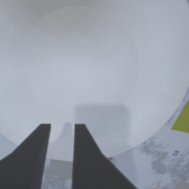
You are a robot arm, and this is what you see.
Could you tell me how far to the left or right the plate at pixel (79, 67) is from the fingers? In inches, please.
right 0.4in
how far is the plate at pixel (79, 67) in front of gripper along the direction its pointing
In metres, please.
0.107m
